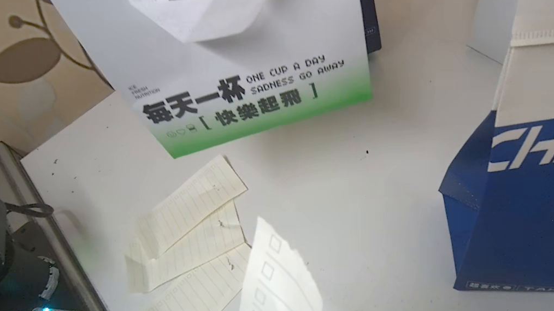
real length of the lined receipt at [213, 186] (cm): 14.1
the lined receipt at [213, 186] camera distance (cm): 48.4
